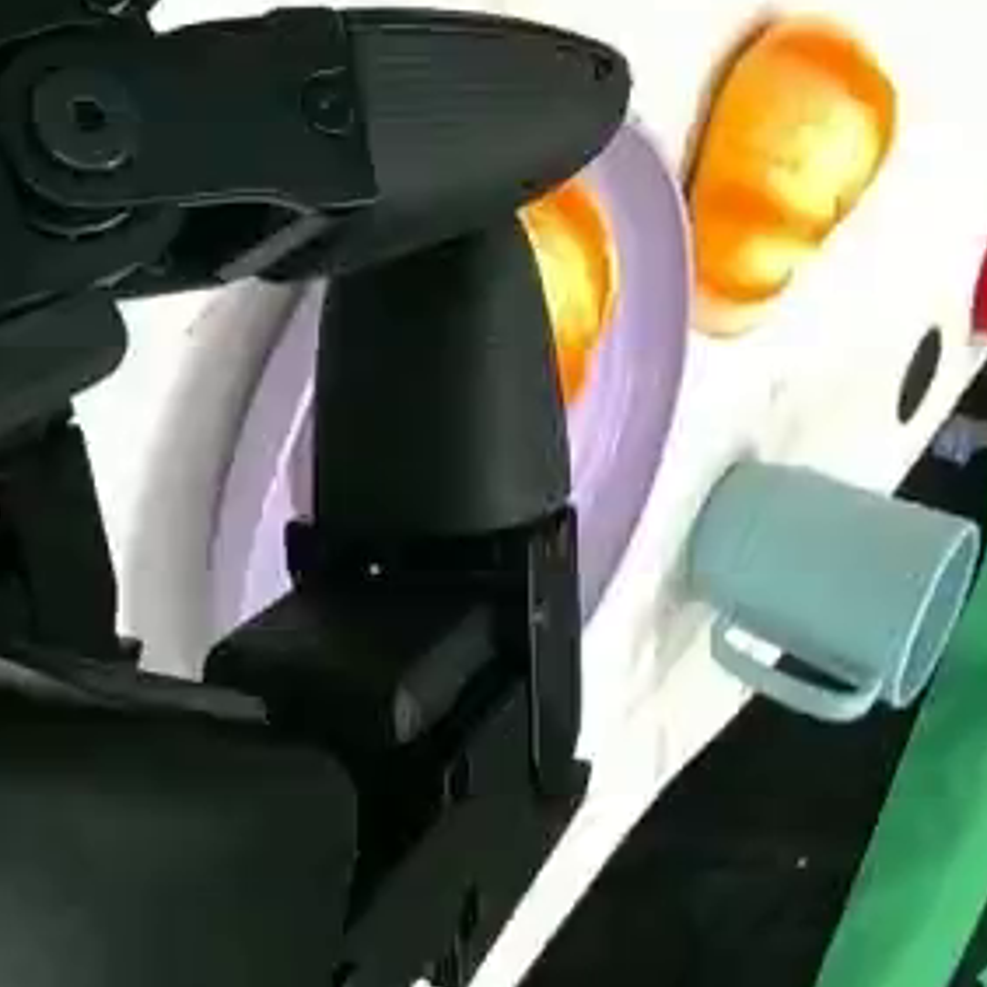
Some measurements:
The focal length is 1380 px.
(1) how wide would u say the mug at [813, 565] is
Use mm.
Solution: 115
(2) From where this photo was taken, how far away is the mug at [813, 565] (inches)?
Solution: 21.6
